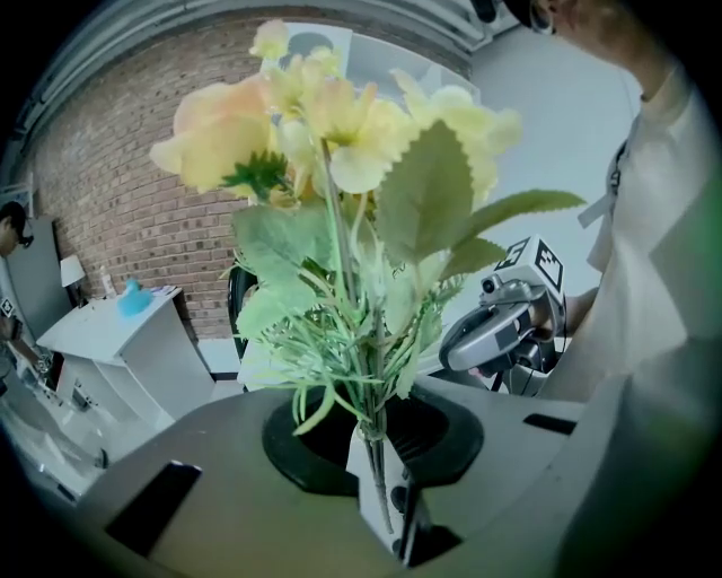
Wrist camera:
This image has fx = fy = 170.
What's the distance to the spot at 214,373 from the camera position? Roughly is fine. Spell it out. ninety centimetres
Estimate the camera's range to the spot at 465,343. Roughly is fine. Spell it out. fifteen centimetres
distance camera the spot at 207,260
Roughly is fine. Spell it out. seventy centimetres
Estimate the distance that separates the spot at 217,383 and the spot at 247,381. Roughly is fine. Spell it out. one hundred six centimetres
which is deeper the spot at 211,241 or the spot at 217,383 the spot at 217,383
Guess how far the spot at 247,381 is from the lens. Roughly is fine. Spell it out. thirty-two centimetres
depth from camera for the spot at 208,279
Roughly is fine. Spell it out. seventy-three centimetres
